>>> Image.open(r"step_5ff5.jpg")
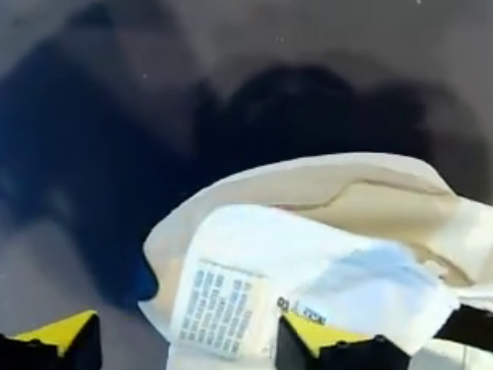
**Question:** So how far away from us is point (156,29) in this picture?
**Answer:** 15.8 cm

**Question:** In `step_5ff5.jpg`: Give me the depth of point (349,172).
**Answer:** 13.5 cm

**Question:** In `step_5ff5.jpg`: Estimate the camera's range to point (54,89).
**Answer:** 16.4 cm

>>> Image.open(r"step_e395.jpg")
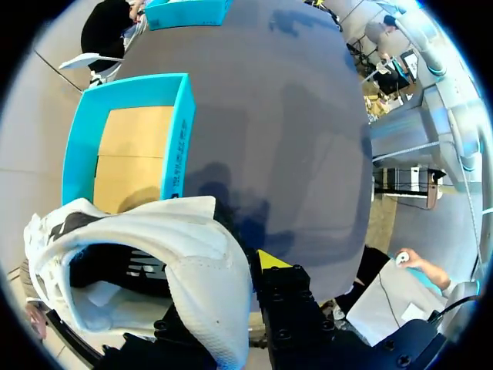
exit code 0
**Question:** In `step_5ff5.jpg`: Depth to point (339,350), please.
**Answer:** 8.2 cm

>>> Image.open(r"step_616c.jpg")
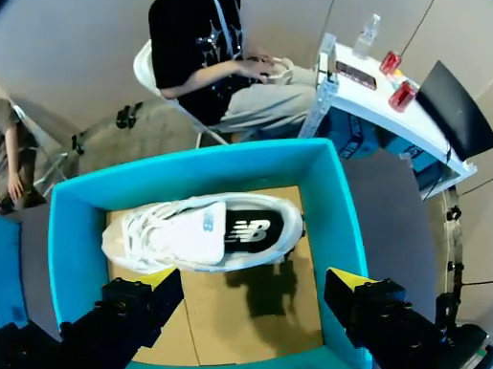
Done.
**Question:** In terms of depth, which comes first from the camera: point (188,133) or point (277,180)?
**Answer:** Point (277,180)

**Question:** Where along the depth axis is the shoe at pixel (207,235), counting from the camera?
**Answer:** 19.9 cm

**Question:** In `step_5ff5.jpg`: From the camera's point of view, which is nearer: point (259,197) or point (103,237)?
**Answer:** Point (259,197)

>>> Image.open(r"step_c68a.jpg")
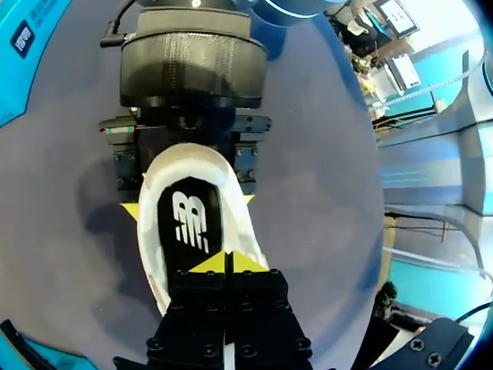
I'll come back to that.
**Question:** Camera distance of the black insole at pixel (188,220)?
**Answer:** 16.5 cm

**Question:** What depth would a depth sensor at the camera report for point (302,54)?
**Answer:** 27.8 cm

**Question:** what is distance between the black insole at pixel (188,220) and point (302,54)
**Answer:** 33.6 cm

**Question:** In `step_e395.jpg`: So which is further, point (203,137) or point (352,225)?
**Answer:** Point (352,225)

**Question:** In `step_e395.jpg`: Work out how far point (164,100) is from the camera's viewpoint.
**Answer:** 33.0 cm

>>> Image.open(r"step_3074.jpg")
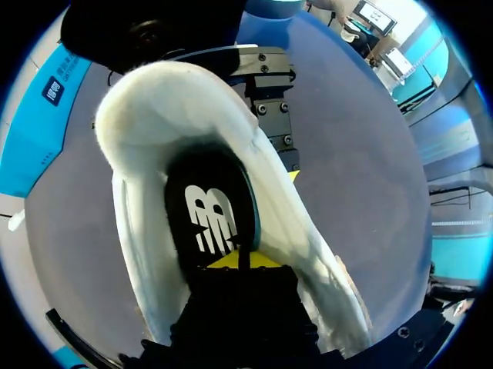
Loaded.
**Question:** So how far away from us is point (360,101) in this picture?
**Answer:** 17.9 cm

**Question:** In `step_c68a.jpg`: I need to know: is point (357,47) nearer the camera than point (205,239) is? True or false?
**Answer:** False

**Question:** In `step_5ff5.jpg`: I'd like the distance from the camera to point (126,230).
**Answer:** 17.6 cm

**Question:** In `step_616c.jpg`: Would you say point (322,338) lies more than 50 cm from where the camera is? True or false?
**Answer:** False

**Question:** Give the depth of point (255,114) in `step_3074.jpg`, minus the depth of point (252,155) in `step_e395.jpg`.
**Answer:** -32.1 cm

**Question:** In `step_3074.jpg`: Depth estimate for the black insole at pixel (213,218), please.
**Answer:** 10.7 cm

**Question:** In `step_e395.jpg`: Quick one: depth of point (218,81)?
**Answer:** 38.8 cm

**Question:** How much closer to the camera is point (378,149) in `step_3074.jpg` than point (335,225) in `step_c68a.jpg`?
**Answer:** 11.3 cm

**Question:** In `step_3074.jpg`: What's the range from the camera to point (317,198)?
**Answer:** 14.9 cm

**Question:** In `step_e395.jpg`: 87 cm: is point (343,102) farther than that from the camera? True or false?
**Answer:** False

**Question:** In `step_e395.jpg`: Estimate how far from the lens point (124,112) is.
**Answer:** 33.7 cm

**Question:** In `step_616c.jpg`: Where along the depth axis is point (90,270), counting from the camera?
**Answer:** 22.6 cm

